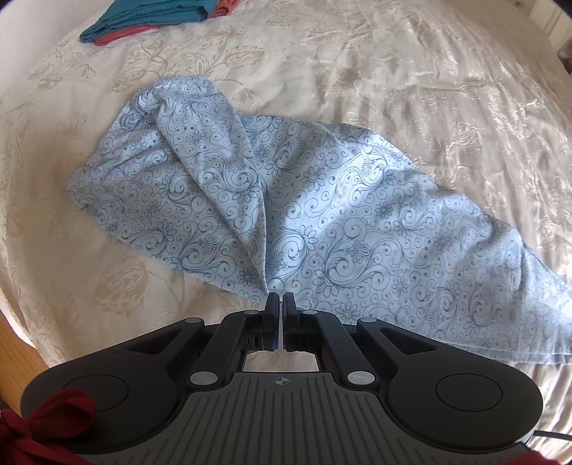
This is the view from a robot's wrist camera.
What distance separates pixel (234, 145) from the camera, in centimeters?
It's 24.8 cm away.
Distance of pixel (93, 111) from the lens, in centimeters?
That's 28.3 cm.
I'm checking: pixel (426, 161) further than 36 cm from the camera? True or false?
false
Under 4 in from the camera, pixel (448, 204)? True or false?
false
